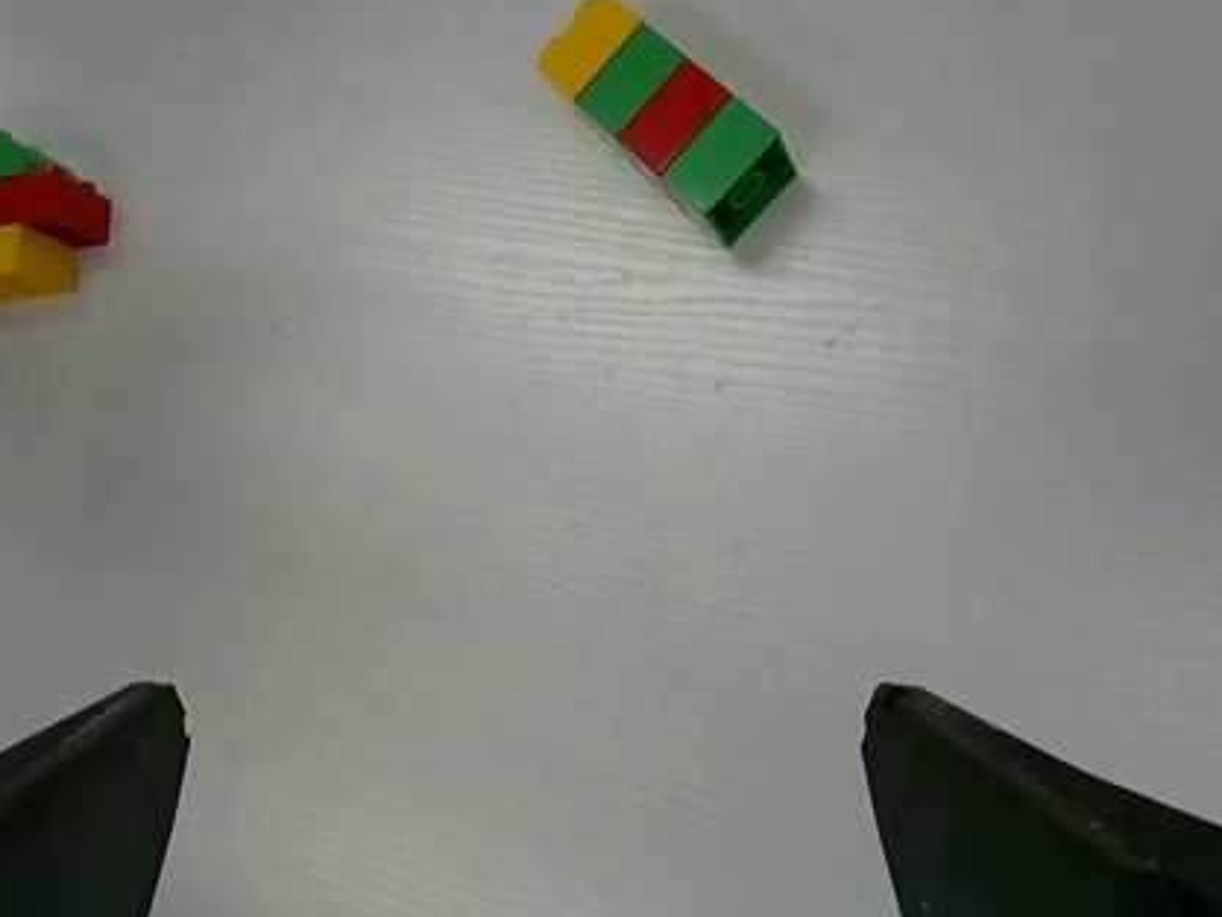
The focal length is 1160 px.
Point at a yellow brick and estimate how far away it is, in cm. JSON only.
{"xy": [581, 51], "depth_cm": 35.7}
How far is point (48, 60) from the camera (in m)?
0.494
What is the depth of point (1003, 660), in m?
0.318
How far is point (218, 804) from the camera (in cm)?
42.0
